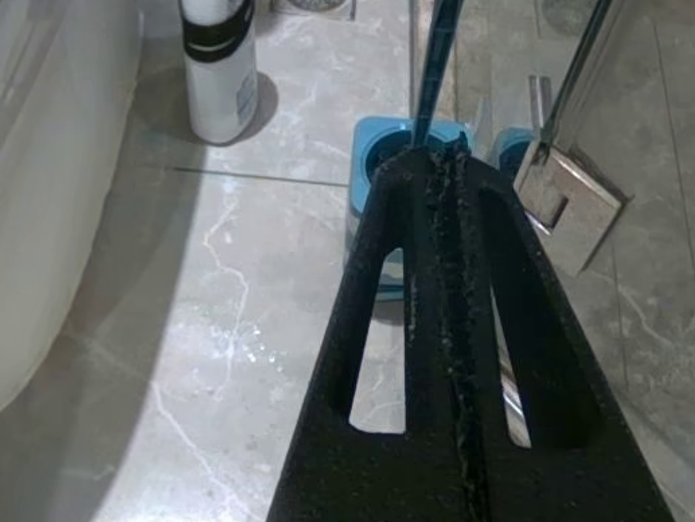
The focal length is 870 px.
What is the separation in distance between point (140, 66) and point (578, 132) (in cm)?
59.2

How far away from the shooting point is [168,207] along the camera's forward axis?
2.861 feet

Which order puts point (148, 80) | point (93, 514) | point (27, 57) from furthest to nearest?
point (148, 80) → point (93, 514) → point (27, 57)

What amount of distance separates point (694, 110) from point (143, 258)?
0.56 meters

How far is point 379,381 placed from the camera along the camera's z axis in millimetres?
744

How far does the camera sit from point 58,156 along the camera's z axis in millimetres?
758

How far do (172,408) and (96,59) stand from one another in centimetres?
33.4

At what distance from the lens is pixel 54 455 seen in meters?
0.75

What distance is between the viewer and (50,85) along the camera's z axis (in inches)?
27.35

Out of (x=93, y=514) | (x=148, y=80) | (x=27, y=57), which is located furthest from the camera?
(x=148, y=80)

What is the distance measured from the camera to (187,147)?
0.91 m

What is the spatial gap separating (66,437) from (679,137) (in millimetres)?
564

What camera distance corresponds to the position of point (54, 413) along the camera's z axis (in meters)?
0.77

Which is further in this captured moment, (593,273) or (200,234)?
(200,234)

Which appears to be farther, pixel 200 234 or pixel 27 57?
pixel 200 234

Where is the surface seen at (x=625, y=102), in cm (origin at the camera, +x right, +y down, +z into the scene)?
(15.1, -8.6, 46.6)

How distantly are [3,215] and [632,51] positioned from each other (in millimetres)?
460

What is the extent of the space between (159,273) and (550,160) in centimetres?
43.7

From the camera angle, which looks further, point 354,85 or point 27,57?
point 354,85

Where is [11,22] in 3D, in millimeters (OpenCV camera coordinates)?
(-190, -135, 484)

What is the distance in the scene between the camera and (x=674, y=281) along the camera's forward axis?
533 mm

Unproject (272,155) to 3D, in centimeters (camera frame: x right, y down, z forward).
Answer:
(-8.0, -11.3, 92.1)

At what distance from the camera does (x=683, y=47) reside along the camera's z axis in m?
0.41
